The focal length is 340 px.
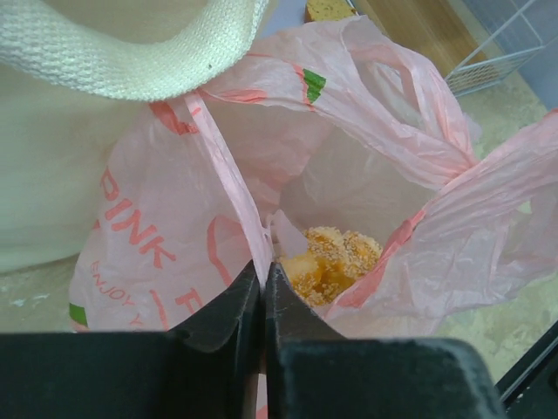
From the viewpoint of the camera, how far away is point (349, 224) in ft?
1.13

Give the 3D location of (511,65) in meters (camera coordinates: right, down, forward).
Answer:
(0.367, -0.237, 0.544)

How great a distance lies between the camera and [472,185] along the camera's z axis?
0.17 meters

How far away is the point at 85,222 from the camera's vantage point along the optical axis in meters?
0.26

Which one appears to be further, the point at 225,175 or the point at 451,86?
the point at 451,86

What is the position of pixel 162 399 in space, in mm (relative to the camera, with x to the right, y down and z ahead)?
(-12, 19, 34)

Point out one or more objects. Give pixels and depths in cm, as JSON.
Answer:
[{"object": "pink plastic bag", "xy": [148, 227], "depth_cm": 20.0}]

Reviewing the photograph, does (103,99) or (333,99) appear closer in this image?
(333,99)

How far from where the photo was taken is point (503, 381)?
0.39m

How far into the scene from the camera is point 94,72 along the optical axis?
0.09 metres

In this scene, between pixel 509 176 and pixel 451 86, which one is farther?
pixel 451 86

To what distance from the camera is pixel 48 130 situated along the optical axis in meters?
0.18

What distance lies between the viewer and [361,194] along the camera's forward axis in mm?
330

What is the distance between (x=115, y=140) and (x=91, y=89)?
12.4 centimetres

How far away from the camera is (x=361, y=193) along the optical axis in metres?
0.33

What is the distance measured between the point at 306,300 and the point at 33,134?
0.22m

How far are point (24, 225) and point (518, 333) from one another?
0.53 m

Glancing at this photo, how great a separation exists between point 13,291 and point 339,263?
288 mm
